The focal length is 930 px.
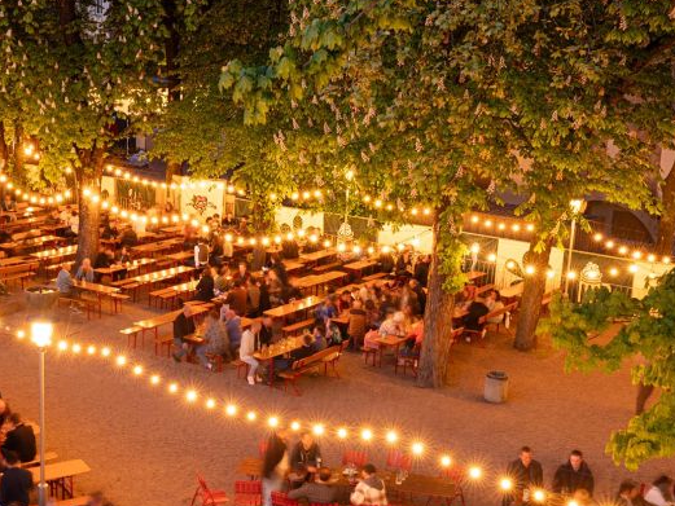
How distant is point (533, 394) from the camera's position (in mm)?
18769

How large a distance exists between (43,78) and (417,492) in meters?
12.5

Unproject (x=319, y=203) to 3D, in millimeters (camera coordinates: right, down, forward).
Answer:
(-405, -1005, 19386)

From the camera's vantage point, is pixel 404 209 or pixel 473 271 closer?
pixel 404 209

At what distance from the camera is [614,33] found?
43.6 ft

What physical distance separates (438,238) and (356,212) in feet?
16.8

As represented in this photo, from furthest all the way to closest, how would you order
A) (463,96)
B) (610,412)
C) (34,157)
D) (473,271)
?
(34,157) → (473,271) → (610,412) → (463,96)

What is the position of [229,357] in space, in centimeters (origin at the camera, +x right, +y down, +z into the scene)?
(-220, 214, 1881)

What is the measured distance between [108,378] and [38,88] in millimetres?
6896

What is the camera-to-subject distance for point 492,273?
954 inches

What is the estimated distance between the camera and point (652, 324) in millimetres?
7243

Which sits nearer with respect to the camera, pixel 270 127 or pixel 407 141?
pixel 407 141

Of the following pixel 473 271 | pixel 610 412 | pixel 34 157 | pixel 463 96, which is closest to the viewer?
pixel 463 96

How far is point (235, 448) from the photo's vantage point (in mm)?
15054

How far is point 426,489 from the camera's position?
13262mm

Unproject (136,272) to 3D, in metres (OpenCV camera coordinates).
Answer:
(-5.40, 0.52, 24.64)

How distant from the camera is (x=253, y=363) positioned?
1798 cm

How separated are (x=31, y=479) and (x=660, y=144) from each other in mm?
11108

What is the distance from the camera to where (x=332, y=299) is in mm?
21273

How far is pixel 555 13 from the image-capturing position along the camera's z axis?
13.6m

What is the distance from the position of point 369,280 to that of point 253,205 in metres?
4.00

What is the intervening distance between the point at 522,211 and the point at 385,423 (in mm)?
4481

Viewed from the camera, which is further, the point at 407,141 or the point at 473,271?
the point at 473,271
